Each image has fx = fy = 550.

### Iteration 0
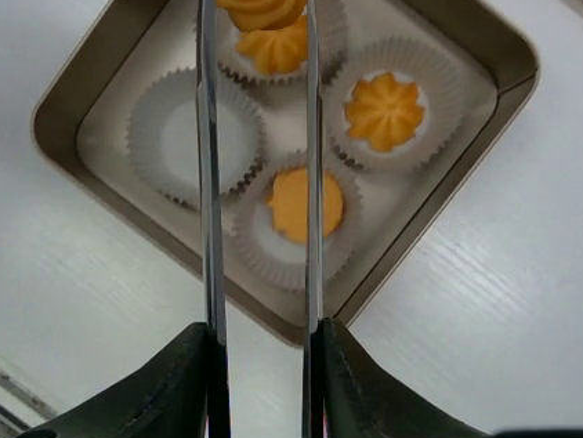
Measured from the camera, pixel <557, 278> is 12.4 inches away.

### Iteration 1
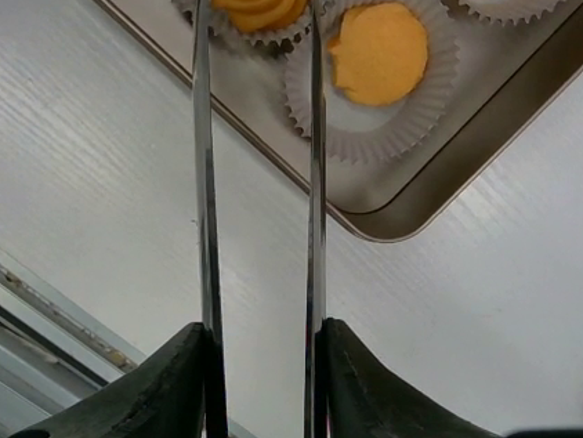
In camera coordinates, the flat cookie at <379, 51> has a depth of 9.1 inches.
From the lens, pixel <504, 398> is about 11.8 inches away.
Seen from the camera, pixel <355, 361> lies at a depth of 4.2 inches.
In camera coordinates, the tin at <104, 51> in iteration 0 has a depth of 11.2 inches.
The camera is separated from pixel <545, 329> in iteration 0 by 12.5 inches.
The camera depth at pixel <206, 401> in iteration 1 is 5.2 inches.
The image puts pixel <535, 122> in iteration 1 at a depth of 10.4 inches.
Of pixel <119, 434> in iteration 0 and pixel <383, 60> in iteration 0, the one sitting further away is pixel <383, 60> in iteration 0.
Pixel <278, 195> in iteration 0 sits 11.7 inches from the camera.
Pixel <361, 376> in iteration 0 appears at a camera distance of 3.9 inches.
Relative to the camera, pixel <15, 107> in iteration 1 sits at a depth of 9.6 inches.
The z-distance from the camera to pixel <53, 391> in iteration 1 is 11.0 inches.
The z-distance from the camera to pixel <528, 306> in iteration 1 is 11.3 inches.
